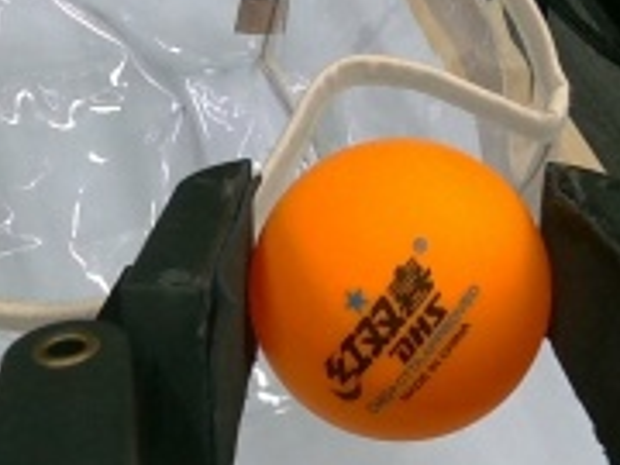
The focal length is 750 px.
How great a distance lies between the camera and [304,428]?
35.2 centimetres

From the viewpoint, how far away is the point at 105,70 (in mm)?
410

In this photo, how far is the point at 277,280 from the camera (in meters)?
0.093

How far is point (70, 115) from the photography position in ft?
1.297

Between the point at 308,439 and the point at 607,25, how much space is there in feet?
4.831

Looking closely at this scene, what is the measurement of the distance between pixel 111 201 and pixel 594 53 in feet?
4.616

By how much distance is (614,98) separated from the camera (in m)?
1.490

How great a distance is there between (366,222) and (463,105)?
129 mm

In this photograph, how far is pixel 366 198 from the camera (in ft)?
0.298

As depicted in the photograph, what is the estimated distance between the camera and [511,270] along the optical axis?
8.9 centimetres

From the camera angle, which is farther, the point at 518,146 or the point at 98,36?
the point at 98,36

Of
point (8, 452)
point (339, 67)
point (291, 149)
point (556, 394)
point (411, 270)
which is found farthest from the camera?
point (556, 394)

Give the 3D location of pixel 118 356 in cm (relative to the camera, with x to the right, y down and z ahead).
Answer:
(-1.8, 1.1, 7.0)

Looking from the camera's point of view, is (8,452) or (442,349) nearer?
(8,452)

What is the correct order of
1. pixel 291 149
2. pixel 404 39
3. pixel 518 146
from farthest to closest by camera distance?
pixel 404 39, pixel 518 146, pixel 291 149

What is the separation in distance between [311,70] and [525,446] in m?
0.249

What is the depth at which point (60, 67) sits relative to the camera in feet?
1.326

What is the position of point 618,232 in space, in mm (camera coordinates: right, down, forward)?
(34, 0, 82)

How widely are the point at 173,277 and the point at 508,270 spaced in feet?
0.128

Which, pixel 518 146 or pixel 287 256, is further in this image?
pixel 518 146

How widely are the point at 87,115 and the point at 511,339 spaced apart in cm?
34.8

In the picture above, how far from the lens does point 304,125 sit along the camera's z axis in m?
0.190

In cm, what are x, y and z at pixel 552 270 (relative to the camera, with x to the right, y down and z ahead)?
(3.1, 0.5, 9.5)
